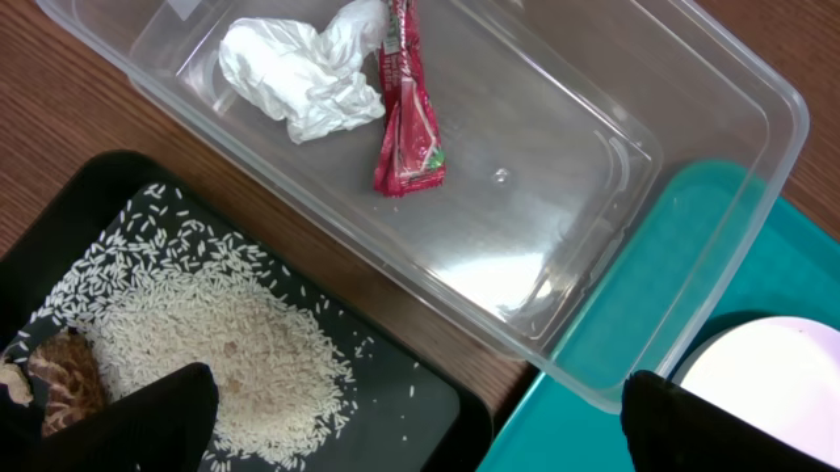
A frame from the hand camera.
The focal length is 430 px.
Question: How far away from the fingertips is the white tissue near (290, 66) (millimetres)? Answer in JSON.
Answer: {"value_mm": 187}

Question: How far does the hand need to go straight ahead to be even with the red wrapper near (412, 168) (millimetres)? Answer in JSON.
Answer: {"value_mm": 169}

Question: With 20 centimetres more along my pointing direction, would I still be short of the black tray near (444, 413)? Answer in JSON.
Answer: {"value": false}

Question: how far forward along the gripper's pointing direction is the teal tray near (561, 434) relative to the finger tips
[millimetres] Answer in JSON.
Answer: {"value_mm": 130}

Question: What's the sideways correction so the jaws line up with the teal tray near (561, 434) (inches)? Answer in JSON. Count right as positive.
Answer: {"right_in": 3.7}

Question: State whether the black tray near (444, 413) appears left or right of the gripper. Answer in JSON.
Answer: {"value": "right"}

